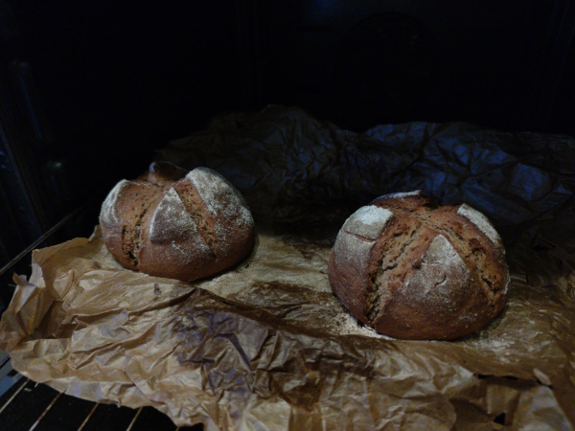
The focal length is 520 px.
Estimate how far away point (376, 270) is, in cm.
48.7
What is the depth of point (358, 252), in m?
0.49
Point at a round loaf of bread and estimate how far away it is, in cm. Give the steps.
Position in the image: (420, 268)
Endpoints: (332, 253), (508, 282)
Apparent span = sqrt((508 - 332)^2 + (282 - 253)^2) = 178 px
Real span: about 16.5 cm
Depth = focal length * real span / apparent span = 520 * 16.5 / 178 = 48.2 cm
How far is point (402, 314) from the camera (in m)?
0.47
